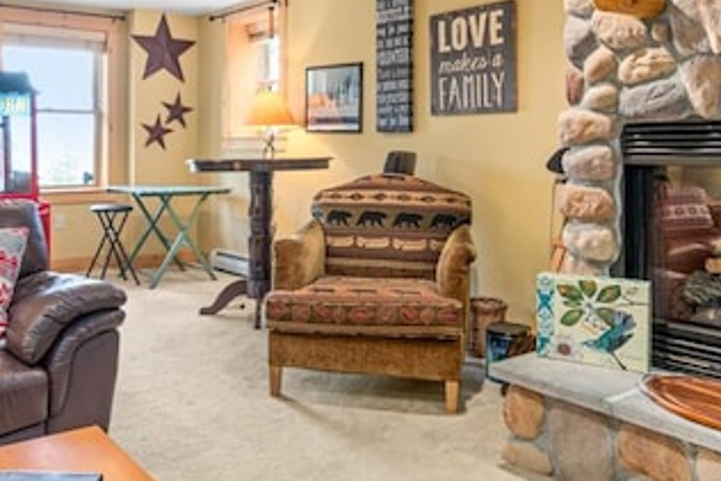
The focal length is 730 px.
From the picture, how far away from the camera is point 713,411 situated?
7.27ft

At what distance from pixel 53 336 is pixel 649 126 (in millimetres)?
2096

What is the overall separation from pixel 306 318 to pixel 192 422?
2.04 feet

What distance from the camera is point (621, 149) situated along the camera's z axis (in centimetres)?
263

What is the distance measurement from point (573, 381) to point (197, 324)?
2570 mm

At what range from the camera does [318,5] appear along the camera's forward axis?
5085 mm

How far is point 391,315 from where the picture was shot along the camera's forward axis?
3.08m

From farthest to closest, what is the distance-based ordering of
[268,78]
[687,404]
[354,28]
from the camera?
[268,78] > [354,28] > [687,404]

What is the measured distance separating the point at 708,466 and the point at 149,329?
3067 millimetres

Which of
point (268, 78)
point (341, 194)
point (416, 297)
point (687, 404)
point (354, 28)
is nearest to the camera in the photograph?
point (687, 404)

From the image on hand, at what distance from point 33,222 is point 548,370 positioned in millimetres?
1978

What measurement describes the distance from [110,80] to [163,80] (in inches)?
17.7

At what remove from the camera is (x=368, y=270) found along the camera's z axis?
3.69 meters

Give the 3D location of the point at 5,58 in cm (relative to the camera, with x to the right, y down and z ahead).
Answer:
(-287, -147, 554)

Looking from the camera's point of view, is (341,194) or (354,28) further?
(354,28)

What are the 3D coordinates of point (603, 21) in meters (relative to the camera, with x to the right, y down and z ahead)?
(0.87, -0.79, 2.59)

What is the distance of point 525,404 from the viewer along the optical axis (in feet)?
8.51

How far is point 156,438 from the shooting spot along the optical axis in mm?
2791

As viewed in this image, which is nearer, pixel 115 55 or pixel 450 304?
pixel 450 304

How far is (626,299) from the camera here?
2604 millimetres

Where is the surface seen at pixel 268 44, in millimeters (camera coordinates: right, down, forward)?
(-775, -1640, 5851)

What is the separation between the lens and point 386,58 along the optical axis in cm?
458

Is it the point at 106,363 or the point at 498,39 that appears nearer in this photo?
the point at 106,363
